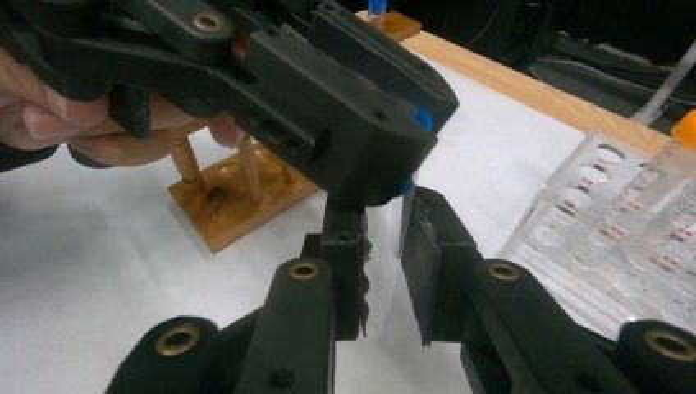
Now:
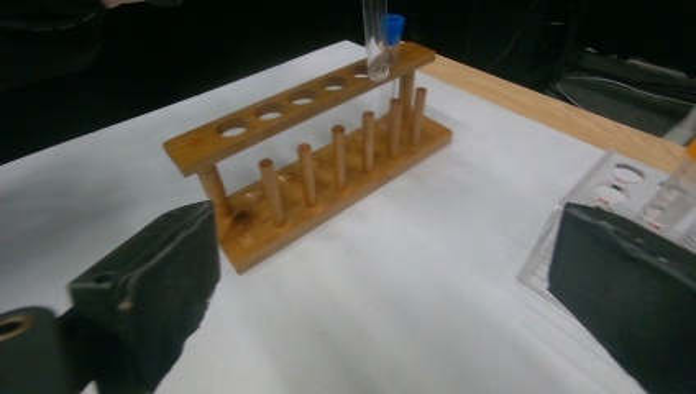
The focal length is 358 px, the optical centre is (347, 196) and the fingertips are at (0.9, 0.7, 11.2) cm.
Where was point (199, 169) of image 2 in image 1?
[169, 141]
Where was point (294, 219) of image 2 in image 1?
[272, 195]
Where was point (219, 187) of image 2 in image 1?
[191, 162]
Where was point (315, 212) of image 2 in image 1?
[295, 189]
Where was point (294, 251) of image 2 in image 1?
[273, 229]
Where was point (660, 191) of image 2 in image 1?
[642, 172]
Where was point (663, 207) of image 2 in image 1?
[643, 188]
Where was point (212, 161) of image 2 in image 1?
[183, 133]
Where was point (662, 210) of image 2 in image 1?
[641, 191]
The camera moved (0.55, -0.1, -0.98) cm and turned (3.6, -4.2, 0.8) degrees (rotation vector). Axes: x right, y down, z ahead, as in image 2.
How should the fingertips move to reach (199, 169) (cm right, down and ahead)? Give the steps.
Same point in image 1: (169, 141)
Lens distortion: small
Without the rotation = (169, 141) rotated by (-3.6, 4.2, -0.8) degrees = (201, 167)
Disparity in x = 201 − 199 = 2 px, too small to triangulate
Depth by eye ≈ 22.7 cm
Right of the camera = (x − centre x) × depth ÷ focal length = (199 − 347) × 22.7 ÷ 358 = -9.4 cm
Down from the camera = (y − centre y) × depth ÷ focal length = (169 − 196) × 22.7 ÷ 358 = -1.7 cm
From the fingertips = (right, down, depth) − fingertips = (-9.4, -1.7, 22.7) − (0.9, 0.7, 11.2) = (-10.3, -2.4, 11.5) cm
Between the fingers? no
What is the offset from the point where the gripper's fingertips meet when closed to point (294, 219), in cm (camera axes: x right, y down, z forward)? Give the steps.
Same point in image 1: (272, 195)
Lens distortion: small
Without the rotation = (272, 195) rotated by (-3.6, 4.2, -0.8) degrees = (299, 218)
Disparity in x = 299 − 294 = 5 px, too small to triangulate
Depth by eye ≈ 27.9 cm
Right of the camera = (x − centre x) × depth ÷ focal length = (294 − 347) × 27.9 ÷ 358 = -4.1 cm
Down from the camera = (y − centre y) × depth ÷ focal length = (219 − 196) × 27.9 ÷ 358 = 1.8 cm
From the fingertips = (right, down, depth) − fingertips = (-4.1, 1.8, 27.9) − (0.9, 0.7, 11.2) = (-5.0, 1.1, 16.7) cm
Between the fingers? no
